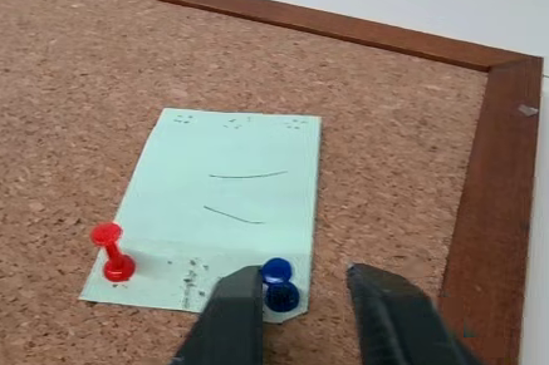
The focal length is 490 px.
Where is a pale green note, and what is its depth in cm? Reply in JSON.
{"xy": [231, 193], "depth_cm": 13.3}
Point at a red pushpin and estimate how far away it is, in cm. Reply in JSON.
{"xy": [113, 253], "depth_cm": 10.8}
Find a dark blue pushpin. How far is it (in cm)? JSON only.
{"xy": [278, 286], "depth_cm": 10.5}
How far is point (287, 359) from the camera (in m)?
0.10
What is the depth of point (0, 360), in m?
0.10
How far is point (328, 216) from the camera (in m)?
0.13
